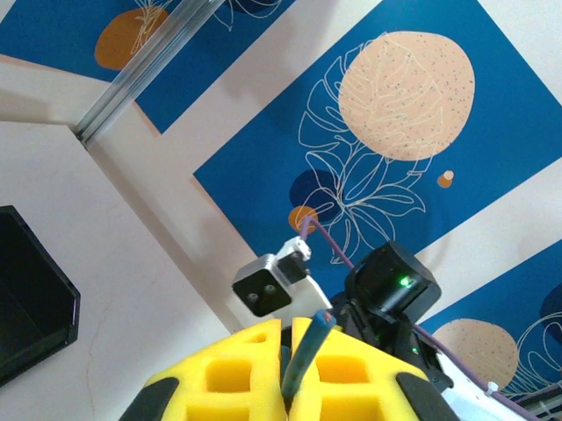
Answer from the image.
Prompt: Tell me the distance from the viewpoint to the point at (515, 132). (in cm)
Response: 60.7 cm

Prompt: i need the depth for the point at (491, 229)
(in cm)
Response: 64.3 cm

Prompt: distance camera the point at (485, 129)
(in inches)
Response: 24.3 in

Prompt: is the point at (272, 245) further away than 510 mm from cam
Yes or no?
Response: yes

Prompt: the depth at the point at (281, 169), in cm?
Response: 71.4 cm

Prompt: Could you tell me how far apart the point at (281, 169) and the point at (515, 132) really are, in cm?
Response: 43.2 cm

